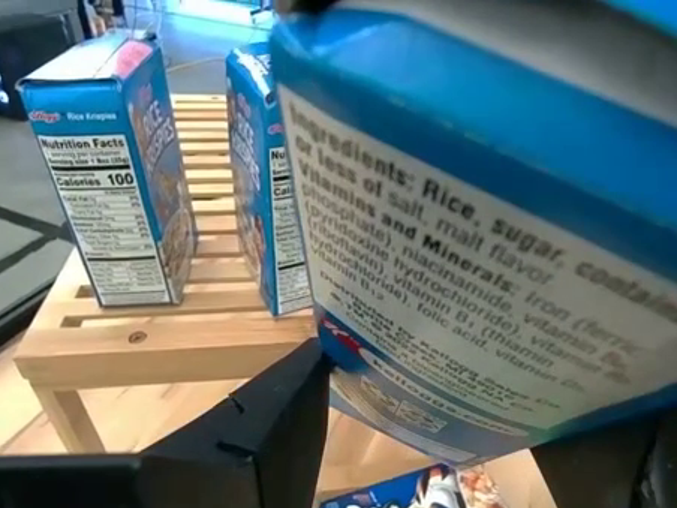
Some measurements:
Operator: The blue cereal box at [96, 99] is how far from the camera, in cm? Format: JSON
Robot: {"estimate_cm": 19.7}
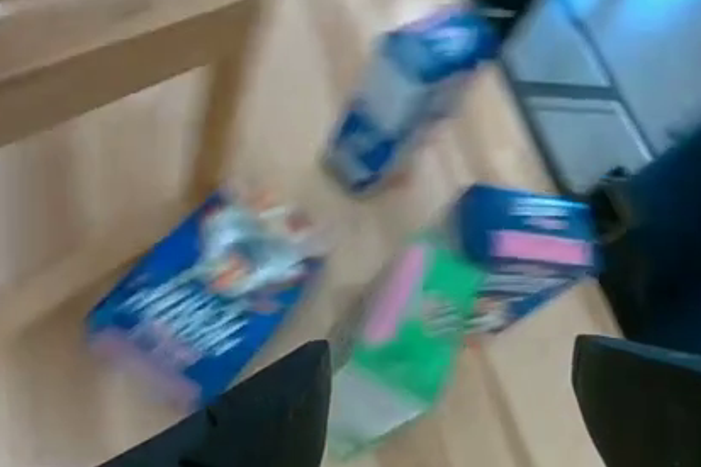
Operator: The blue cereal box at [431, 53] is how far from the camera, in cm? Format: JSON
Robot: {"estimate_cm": 30.9}
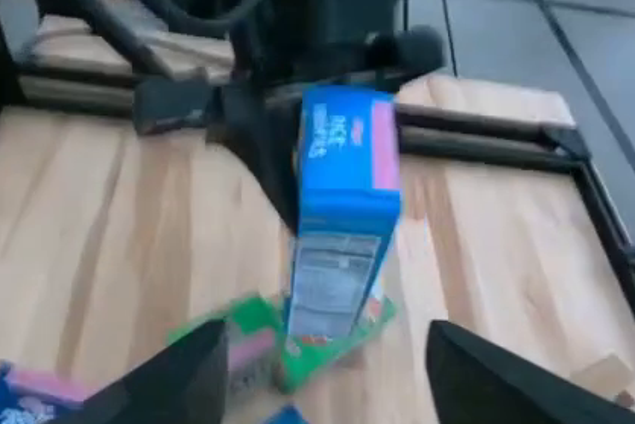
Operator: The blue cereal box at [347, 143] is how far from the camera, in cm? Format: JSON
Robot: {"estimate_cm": 21.8}
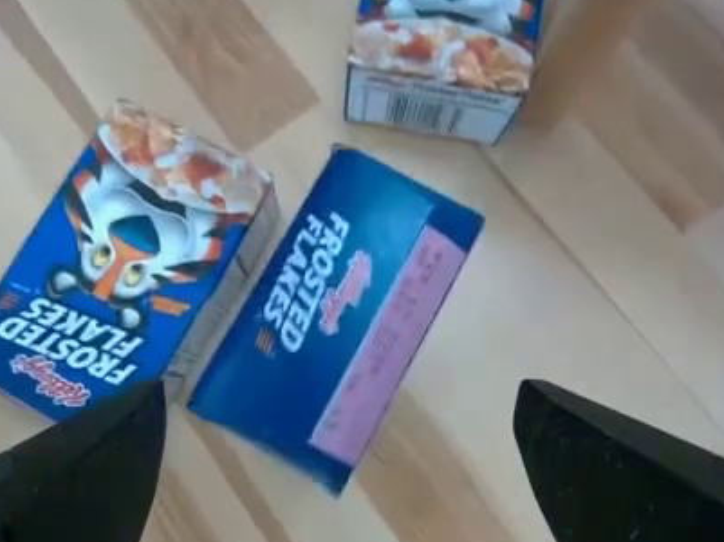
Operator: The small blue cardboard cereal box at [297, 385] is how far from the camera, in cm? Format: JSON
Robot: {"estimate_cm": 12.3}
